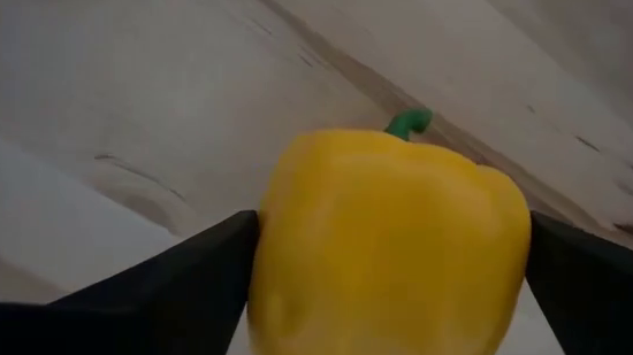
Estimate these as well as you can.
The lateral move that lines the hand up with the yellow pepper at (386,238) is 0.4 cm to the left.
